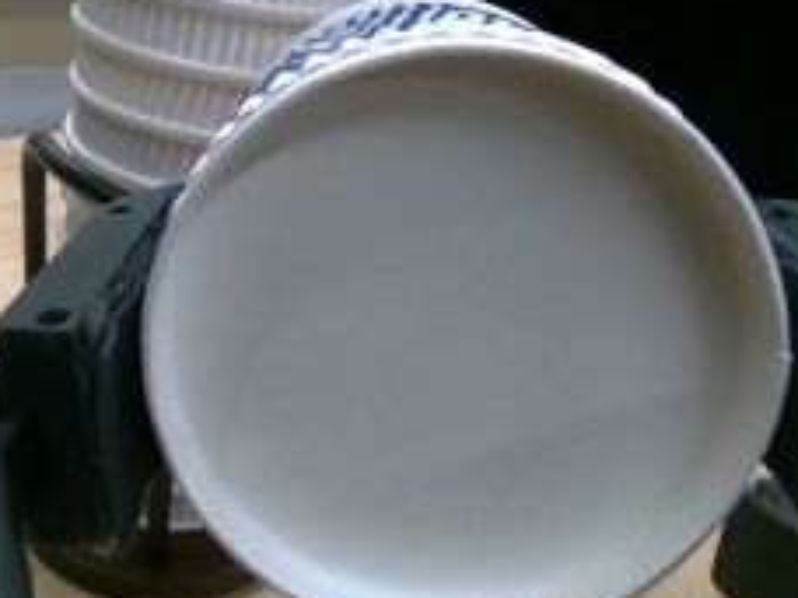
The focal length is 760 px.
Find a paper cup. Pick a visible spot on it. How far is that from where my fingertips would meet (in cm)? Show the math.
Where the fingertips would meet: at (429, 270), depth: about 11.2 cm
Paper cup: at (467, 333), depth: about 8.4 cm
Forward = object depth - fingertip depth = 8.4 - 11.2 = -2.8 cm
Right of the fingertips: about 0.2 cm
Down from the fingertips: about 0.5 cm
Distance = sqrt(forward^2 + right^2 + down^2) = sqrt((-2.8)^2 + 0.2^2 + 0.5^2) = 2.9 cm
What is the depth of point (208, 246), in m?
0.081
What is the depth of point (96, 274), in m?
0.080
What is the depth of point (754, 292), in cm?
7.7
